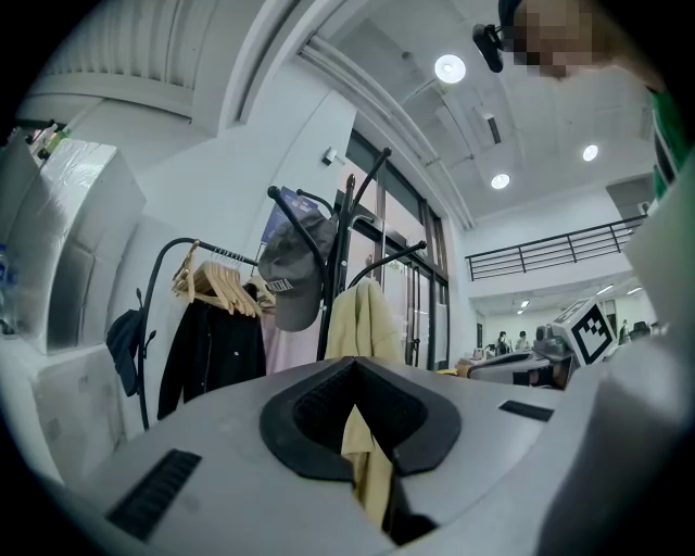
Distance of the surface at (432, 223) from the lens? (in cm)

387

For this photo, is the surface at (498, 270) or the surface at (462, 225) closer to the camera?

surface at (498, 270)

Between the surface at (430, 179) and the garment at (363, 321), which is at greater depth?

surface at (430, 179)

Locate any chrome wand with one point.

can't see any chrome wand

